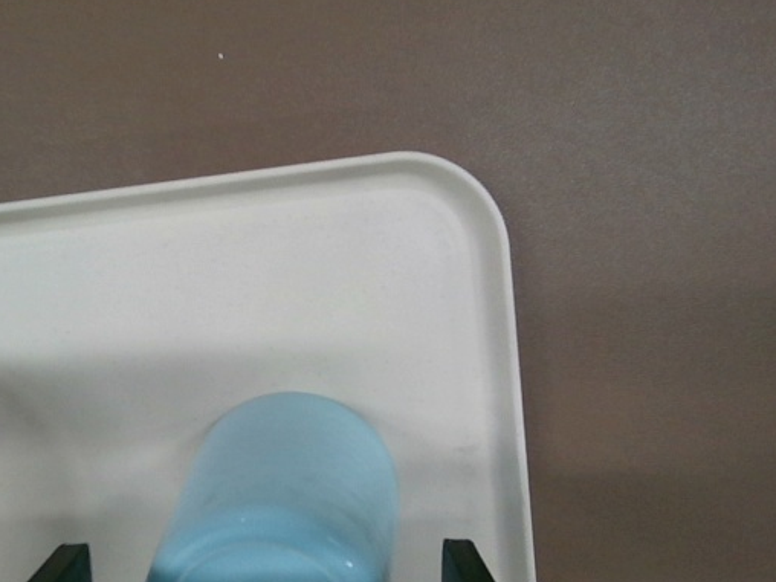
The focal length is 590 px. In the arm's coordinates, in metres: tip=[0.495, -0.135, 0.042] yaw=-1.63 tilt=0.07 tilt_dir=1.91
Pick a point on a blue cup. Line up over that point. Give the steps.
Blue cup: at (272, 546)
Spot straight below the gripper: (270, 552)
Gap right in the picture ≈ 0.006 m
Gap up in the picture ≈ 0.020 m
Picture right, in the arm's axes = (cos(yaw), sin(yaw)) = (cos(-1.63), sin(-1.63)) = (-0.059, -0.998)
Picture up, in the arm's axes = (-sin(yaw), cos(yaw)) = (0.998, -0.059)
Move = gap right × picture right + gap up × picture up = 0.006 × (-0.059, -0.998) + 0.020 × (0.998, -0.059) = (0.020, -0.007) m
Goal = tip + move = (0.495, -0.135) + (0.020, -0.007) = (0.515, -0.142) m
Length of the move = √(0.020² + (-0.007)²) = 0.021 m
Lined up before moving (within 0.02 m)? 0.021 ≥ 0.02, so no
